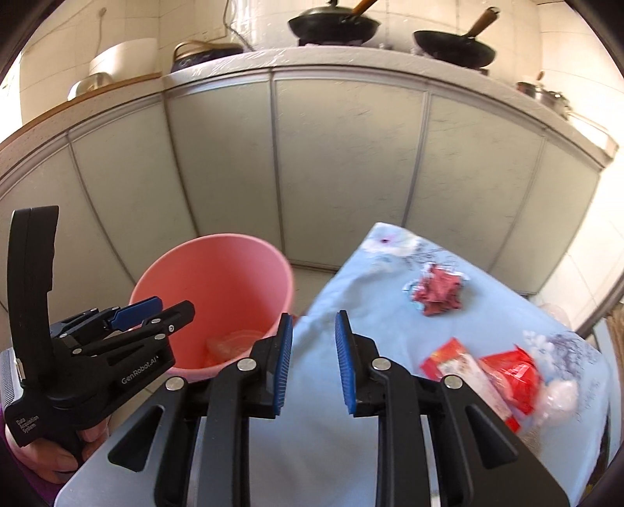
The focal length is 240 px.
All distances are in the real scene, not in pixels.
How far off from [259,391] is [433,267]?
24.5cm

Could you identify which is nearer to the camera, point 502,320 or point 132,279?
point 502,320

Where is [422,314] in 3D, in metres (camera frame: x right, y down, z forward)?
(0.128, 0.066, 0.256)

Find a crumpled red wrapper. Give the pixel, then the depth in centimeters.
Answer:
(438,293), 23.2 centimeters

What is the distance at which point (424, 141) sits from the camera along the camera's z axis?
1.710ft

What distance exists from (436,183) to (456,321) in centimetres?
48.0

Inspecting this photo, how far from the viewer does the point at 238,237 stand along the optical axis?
0.34 metres

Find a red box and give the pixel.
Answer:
(463,370)

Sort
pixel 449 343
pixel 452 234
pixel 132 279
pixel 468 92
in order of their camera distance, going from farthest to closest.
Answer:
1. pixel 452 234
2. pixel 132 279
3. pixel 468 92
4. pixel 449 343

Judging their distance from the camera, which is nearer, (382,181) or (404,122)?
(404,122)

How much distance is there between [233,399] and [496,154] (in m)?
0.75

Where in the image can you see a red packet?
(514, 370)

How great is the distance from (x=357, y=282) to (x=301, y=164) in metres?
0.48

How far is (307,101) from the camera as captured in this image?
520mm

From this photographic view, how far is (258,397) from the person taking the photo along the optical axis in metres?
0.07

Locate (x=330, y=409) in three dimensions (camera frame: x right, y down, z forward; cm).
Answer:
(1.5, 13.5, 18.3)

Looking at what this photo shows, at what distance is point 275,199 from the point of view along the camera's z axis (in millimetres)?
747

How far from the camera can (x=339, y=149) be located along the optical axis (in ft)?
1.96

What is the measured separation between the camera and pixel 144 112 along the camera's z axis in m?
0.48

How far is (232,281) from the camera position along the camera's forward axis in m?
0.39

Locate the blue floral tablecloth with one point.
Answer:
(351, 304)
